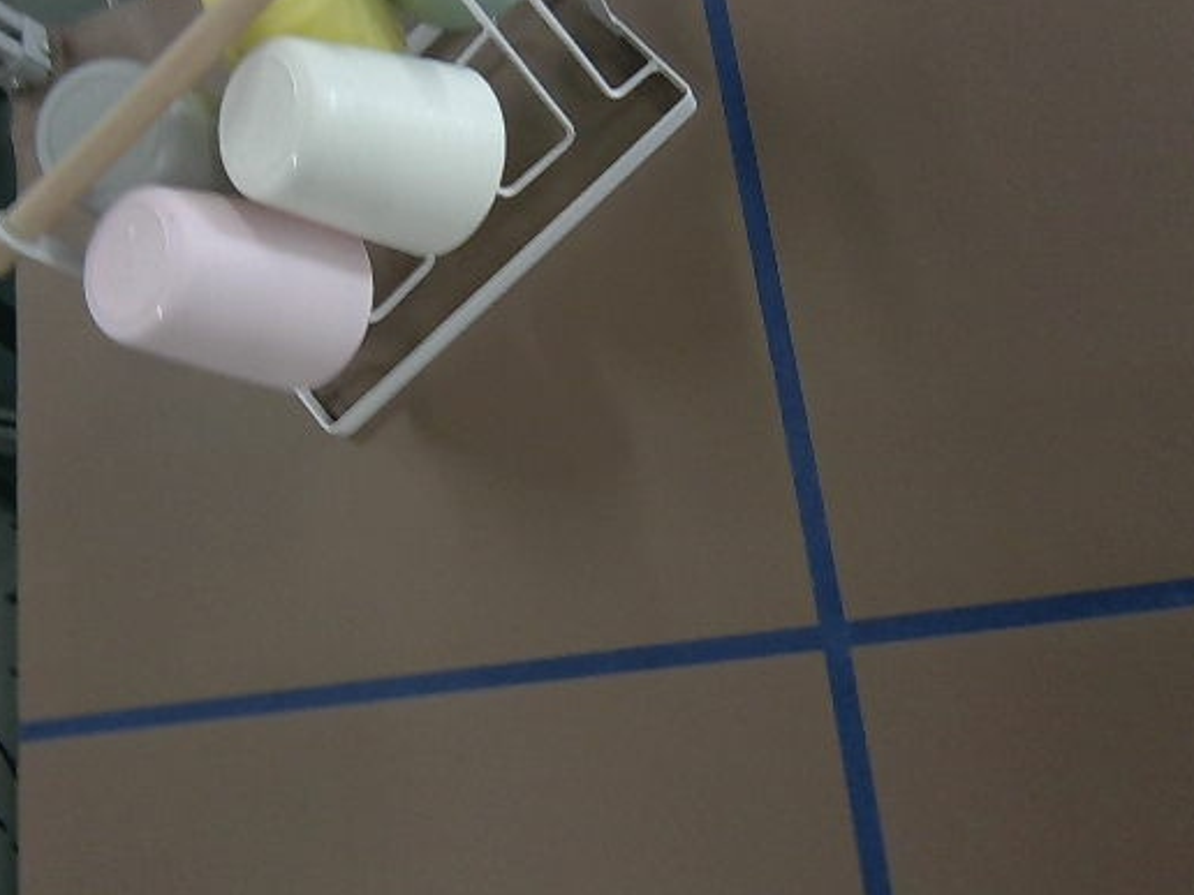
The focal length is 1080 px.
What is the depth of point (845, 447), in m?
0.427
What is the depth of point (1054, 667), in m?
0.389
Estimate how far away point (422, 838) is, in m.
0.456
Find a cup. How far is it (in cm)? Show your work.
Location: (378, 146)
Endpoints: (223, 107), (501, 176)
Size in pixels = sqrt((501 - 223)^2 + (176 - 107)^2) = 286 px
Physical size ≈ 10.1 cm
Distance = focal length * physical size / size in pixels = 1080 * 10.1 / 286 = 38.1 cm
